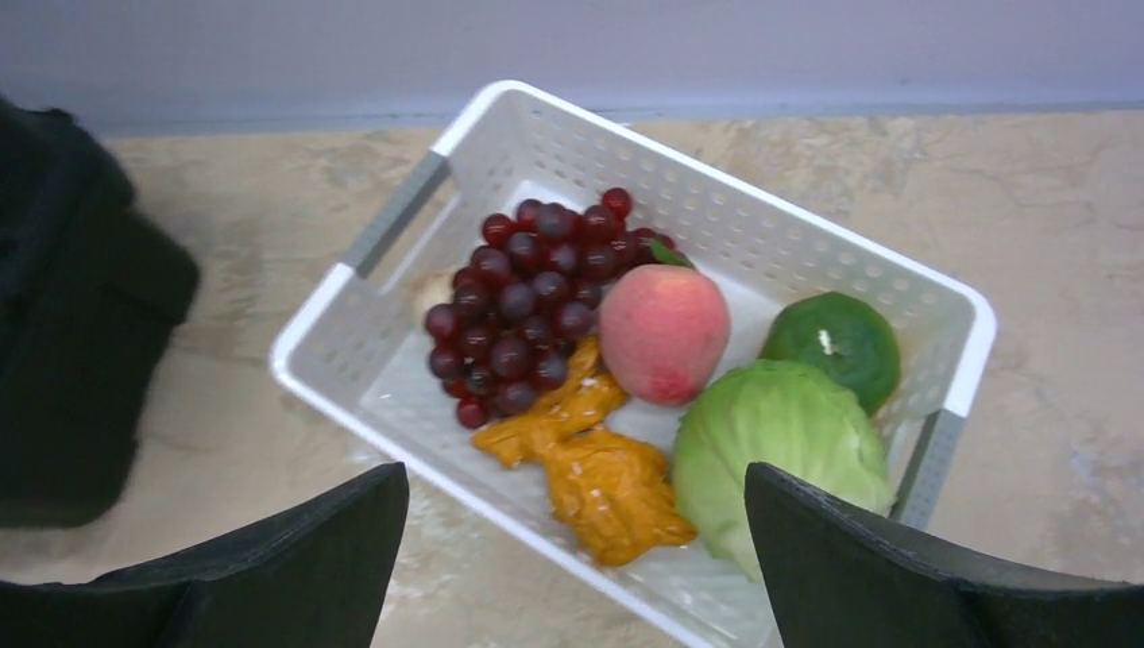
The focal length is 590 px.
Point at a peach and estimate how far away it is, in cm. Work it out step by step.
Position in the image: (664, 334)
Endpoints: (630, 393), (692, 268)
Span in the image = √((692 − 630)² + (393 − 268)²) = 140 px
True span ≈ 7.3 cm
Depth = focal length × true span / span in the image = 590 × 7.3 / 140 = 30.8 cm
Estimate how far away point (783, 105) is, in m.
0.435
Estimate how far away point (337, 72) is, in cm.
41.4
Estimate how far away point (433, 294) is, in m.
0.336
